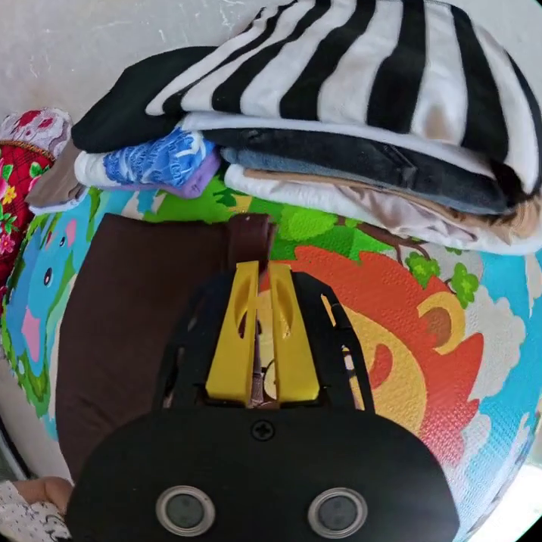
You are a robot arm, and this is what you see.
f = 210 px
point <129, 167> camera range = 34.0 centimetres
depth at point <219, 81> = 20.6 centimetres
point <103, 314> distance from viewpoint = 37.7 centimetres
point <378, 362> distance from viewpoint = 26.6 centimetres
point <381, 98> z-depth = 13.8 centimetres
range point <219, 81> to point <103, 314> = 49.1 centimetres
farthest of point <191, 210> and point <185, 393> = point <191, 210>
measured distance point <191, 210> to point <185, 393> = 42.7 centimetres
